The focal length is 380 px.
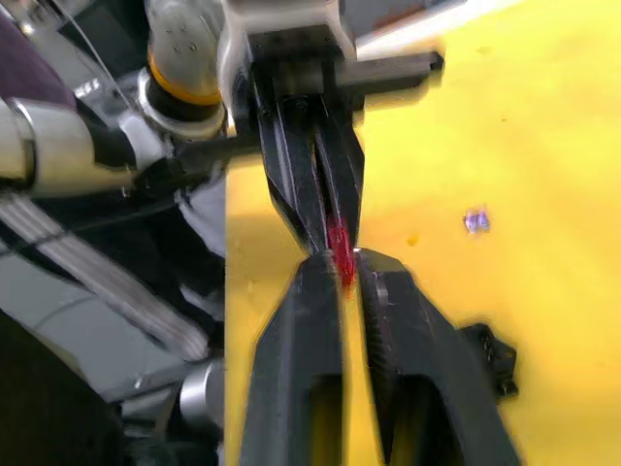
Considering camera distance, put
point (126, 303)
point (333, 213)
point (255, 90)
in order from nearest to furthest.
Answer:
1. point (333, 213)
2. point (255, 90)
3. point (126, 303)

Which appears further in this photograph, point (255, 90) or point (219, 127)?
point (219, 127)

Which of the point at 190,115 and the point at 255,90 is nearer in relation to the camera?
the point at 255,90

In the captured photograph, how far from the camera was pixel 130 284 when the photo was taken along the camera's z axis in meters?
0.902

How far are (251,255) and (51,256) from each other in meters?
0.658

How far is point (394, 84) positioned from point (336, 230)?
7.6 cm

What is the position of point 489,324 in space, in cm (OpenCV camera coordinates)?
(12.8, 6.7, 26.8)

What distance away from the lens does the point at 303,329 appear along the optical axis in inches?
2.52

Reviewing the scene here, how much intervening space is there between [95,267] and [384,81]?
0.889 metres

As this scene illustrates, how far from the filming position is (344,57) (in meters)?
0.154

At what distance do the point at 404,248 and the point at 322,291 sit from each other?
27.1 cm

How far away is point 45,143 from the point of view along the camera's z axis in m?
0.258

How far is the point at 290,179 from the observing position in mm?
126

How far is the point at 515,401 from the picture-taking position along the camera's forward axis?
0.776 ft

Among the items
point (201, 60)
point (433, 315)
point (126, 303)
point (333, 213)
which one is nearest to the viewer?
point (433, 315)

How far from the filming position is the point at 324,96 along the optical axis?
0.149 m

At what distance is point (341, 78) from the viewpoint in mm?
145

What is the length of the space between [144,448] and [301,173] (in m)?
0.375

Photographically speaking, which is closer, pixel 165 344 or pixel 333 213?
pixel 333 213

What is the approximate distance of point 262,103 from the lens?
5.83 inches

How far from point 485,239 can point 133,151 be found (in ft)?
1.012

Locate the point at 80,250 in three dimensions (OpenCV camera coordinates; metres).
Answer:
(-0.517, 0.043, 0.822)

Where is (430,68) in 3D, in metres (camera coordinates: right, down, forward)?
(0.049, -0.067, 0.152)
